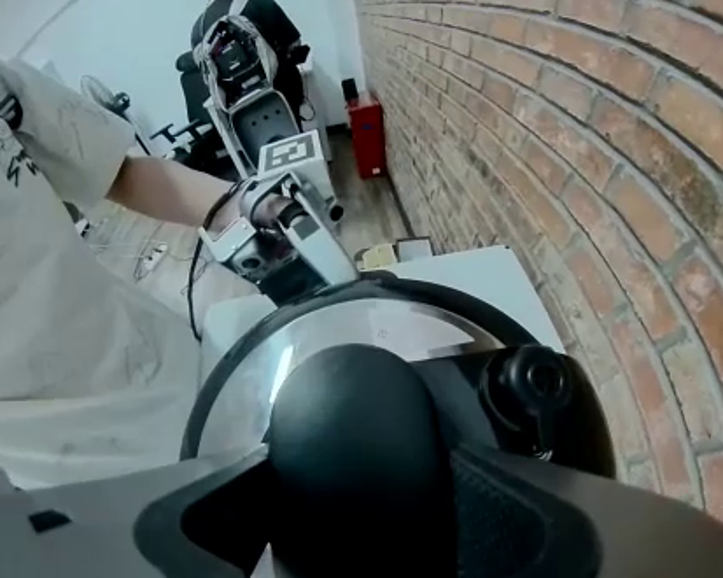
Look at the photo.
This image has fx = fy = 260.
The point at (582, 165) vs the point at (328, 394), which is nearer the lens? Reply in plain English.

That's the point at (328, 394).

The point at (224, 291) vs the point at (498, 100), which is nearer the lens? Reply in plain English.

That's the point at (498, 100).

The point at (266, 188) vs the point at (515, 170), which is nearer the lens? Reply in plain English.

That's the point at (266, 188).

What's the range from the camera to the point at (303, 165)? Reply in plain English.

The camera is 23.0 cm from the point at (303, 165).

